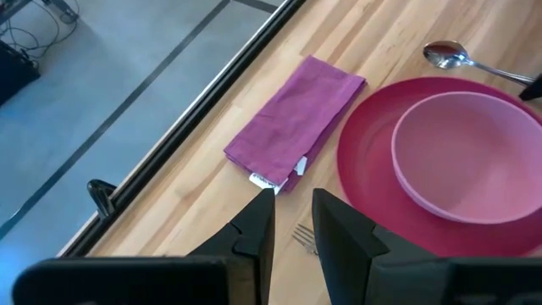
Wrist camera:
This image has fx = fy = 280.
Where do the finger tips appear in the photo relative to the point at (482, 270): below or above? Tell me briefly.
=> In the photo, the finger tips are above the point at (482, 270).
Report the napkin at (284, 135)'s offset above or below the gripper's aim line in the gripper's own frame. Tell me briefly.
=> It's 0.063 m down.
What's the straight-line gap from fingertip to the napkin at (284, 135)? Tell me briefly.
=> Something like 0.325 m.
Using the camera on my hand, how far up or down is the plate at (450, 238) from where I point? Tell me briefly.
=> Nudge it 0.144 m down.
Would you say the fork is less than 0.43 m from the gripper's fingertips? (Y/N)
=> Y
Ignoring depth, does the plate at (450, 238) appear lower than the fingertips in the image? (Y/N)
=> Y.
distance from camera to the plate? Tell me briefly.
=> Maybe 0.315 m.
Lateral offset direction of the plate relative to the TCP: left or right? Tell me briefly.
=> My answer: right.
